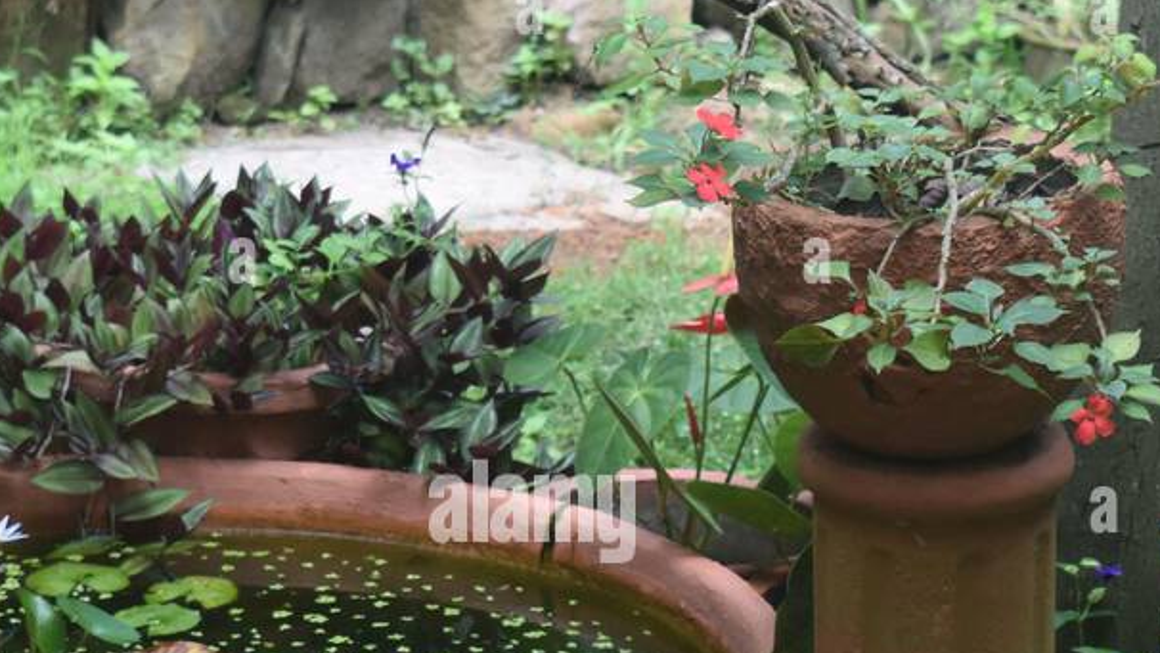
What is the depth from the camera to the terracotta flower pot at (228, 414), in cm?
454.7
